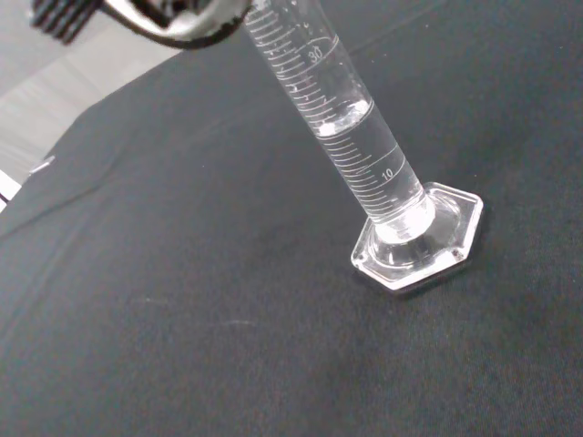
[request] Next: the spot at pixel 228,308 or the spot at pixel 549,228, which is closer to the camera?
[reply] The spot at pixel 549,228.
[request] Next: the spot at pixel 462,148 or the spot at pixel 494,213, which is closer to the camera?
[reply] The spot at pixel 494,213.
[request] Next: the spot at pixel 178,370 or the spot at pixel 459,91, which is closer to the camera?
[reply] The spot at pixel 178,370.
